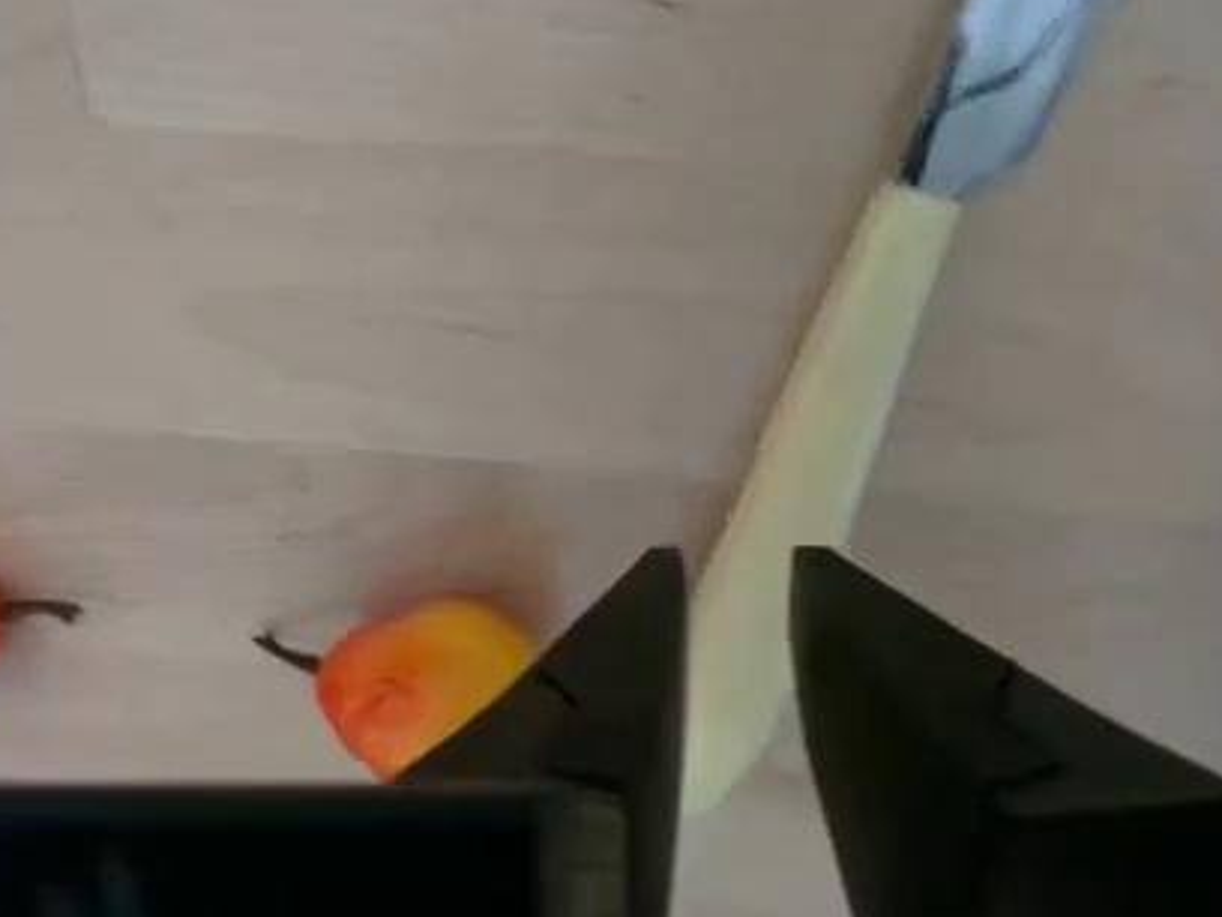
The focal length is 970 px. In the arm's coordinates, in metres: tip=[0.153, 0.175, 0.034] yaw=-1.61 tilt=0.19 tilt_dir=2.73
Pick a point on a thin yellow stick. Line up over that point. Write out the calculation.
Thin yellow stick: at (831, 415)
Spot straight below the gripper: (729, 431)
Offset right in the image ≈ 0.014 m
Offset up in the image ≈ 0.005 m
Image right, in the arm's axes = (cos(yaw), sin(yaw)) = (cos(-1.61), sin(-1.61)) = (-0.039, -0.999)
Image up, in the arm's axes = (-sin(yaw), cos(yaw)) = (0.999, -0.039)
Move = offset right · image right + offset up · image up = 0.014 · (-0.039, -0.999) + 0.005 · (0.999, -0.039) = (0.004, -0.014) m
New position = tip + move = (0.153, 0.175) + (0.004, -0.014) = (0.157, 0.161) m
Length of the move = √(0.004² + (-0.014)²) = 0.015 m
Already lined up (within 0.02 m)? 0.015 < 0.02, so yes
